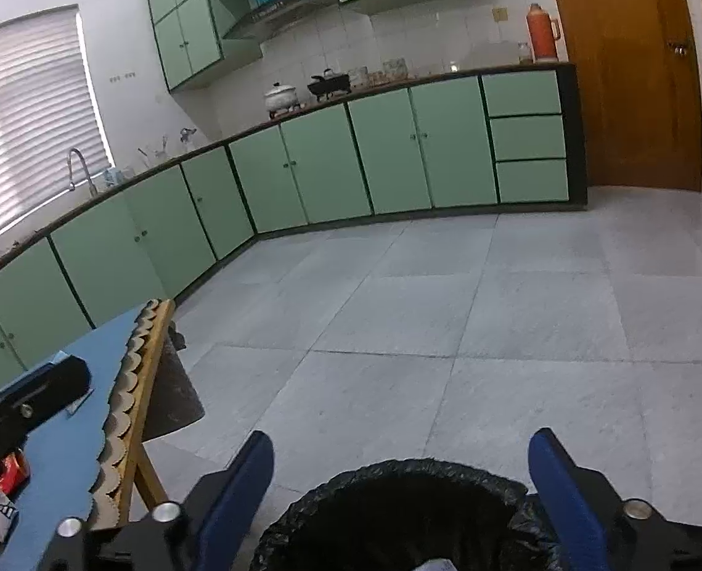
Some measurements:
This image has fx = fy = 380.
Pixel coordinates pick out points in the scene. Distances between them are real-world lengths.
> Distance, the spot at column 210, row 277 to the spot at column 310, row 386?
Approx. 151 cm.
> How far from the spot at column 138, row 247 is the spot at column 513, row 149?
Approx. 201 cm.
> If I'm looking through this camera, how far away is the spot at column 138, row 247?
Approx. 183 cm.
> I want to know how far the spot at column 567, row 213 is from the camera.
Approx. 170 cm.
